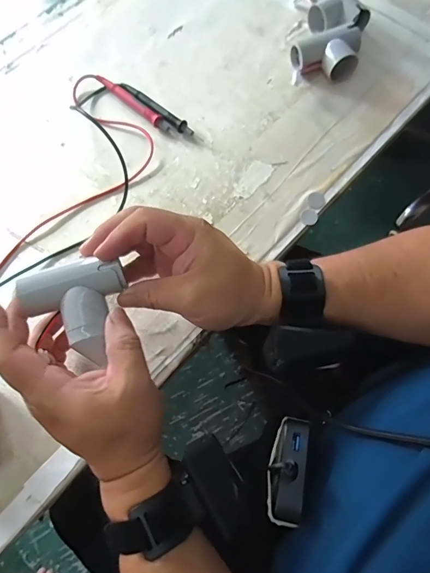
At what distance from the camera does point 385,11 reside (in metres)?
0.496

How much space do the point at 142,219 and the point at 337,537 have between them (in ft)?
0.829

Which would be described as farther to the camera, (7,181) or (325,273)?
(7,181)

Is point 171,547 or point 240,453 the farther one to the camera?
point 240,453

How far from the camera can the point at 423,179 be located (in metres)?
1.327

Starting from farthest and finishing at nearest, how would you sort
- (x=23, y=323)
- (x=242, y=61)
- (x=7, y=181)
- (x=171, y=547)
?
(x=242, y=61), (x=7, y=181), (x=23, y=323), (x=171, y=547)

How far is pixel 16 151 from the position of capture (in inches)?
17.39

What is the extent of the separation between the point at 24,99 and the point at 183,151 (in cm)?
20.8

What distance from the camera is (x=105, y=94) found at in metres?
0.465

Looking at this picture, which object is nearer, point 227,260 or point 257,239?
point 227,260

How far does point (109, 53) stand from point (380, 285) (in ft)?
1.393

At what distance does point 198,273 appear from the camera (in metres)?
0.290

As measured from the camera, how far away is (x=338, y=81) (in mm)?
456

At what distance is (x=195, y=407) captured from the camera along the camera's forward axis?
106.5 cm

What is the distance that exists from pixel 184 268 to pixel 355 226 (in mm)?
1118

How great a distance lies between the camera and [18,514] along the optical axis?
1.026ft

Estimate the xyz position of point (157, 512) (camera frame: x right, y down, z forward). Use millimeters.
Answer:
(-40, 158, 274)

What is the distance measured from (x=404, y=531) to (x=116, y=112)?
47.1 cm

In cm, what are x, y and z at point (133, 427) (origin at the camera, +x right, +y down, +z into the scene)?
(-5.7, 9.8, 27.4)

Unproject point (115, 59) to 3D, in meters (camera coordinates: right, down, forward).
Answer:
(-0.122, -0.278, 0.484)

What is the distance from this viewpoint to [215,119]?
1.472 feet

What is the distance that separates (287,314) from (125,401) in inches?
5.80

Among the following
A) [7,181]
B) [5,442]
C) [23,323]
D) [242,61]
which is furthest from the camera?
[242,61]
